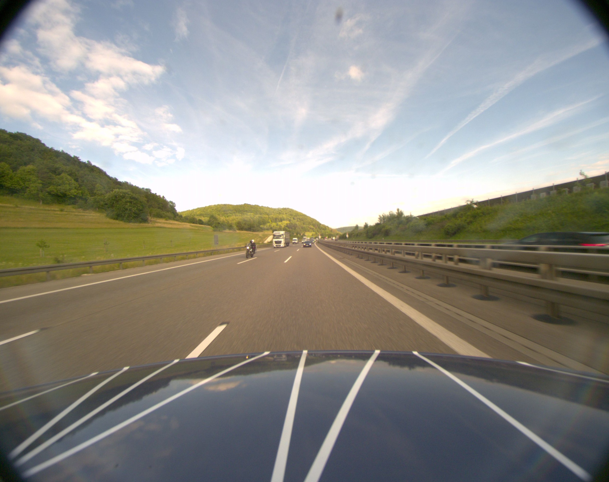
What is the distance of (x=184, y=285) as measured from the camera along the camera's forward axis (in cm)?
869

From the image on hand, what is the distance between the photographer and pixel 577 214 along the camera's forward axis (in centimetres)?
2287

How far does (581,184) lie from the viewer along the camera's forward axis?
27.5m

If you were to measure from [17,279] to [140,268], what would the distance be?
18.5 ft

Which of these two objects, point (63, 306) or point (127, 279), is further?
point (127, 279)

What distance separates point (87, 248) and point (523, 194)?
276 feet

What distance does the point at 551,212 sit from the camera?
2609 centimetres

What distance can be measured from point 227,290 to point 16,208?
12695 centimetres

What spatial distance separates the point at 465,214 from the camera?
41721 mm

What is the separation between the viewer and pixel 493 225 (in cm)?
3222

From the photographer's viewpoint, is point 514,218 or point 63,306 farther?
point 514,218

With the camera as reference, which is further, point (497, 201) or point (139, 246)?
point (139, 246)

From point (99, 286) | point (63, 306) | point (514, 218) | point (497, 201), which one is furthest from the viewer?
point (497, 201)

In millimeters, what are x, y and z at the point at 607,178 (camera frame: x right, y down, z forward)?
(35290, -7577, 25031)

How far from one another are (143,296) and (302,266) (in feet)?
27.4

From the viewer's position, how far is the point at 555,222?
2359 centimetres

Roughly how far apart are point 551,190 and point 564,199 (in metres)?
6.15

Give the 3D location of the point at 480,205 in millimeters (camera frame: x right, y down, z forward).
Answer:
(31094, -6662, 37972)

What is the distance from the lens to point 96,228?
254 feet

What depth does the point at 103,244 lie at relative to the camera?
2122 inches

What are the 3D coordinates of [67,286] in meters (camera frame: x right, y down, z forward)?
(-10.45, 1.87, 9.39)

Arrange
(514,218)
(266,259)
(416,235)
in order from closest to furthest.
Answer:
(266,259), (514,218), (416,235)

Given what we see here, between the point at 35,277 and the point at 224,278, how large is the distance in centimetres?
1031
